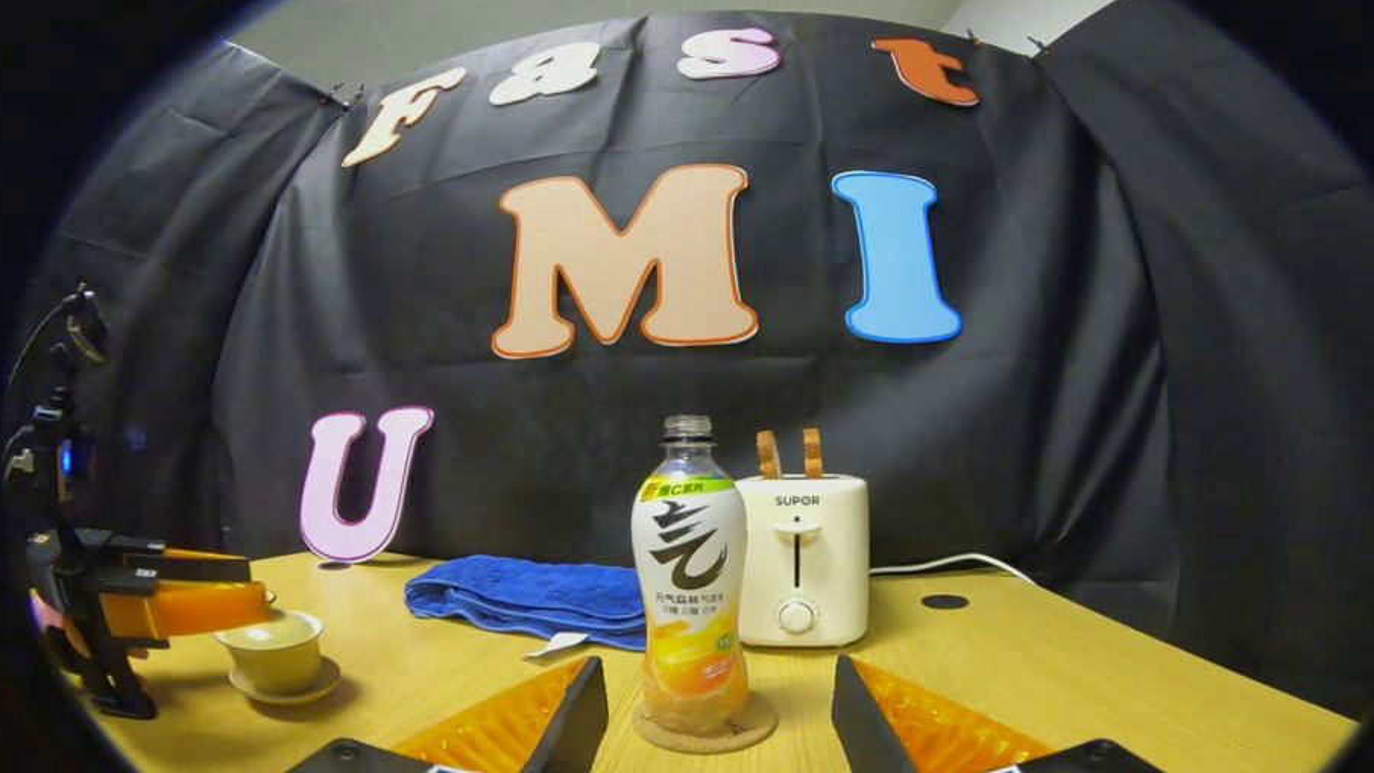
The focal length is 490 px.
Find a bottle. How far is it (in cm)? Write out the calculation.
Position in the image: (687, 518)
Edges: (638, 575), (741, 574)
Span in the image = sqrt((741 - 638)^2 + (575 - 574)^2) = 103 px
Physical span: about 5.3 cm
Distance = focal length * physical span / span in the image = 490 * 5.3 / 103 = 25.2 cm
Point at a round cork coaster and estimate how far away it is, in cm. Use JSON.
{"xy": [753, 723], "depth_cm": 26.7}
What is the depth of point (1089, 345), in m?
0.578
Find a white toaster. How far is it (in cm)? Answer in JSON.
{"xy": [808, 548], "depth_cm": 39.1}
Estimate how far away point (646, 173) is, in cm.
60.1
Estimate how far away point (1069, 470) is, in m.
0.592
